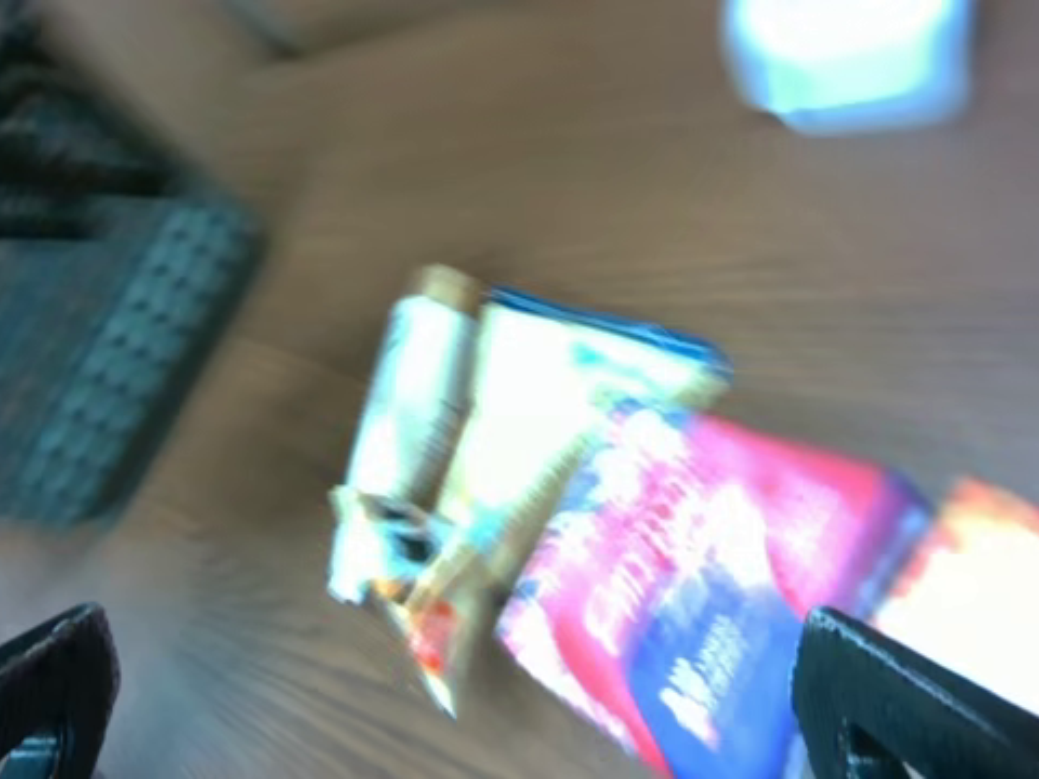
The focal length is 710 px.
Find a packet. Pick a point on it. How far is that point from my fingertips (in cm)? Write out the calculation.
Where the fingertips would meet: pixel (448, 644), depth ≈ 9.5 cm
Packet: pixel (724, 529), depth ≈ 25.8 cm
Ahead = object depth - fingertip depth = 25.8 - 9.5 = 16.3 cm
Right of the fingertips ≈ 10.1 cm
Down from the fingertips ≈ 1.8 cm
Total distance = √(ahead² + right² + down²) = √(16.3² + 10.1² + 1.8²) = 19.3 cm
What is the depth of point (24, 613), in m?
0.689
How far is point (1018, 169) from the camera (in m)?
0.308
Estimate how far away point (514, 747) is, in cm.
33.3
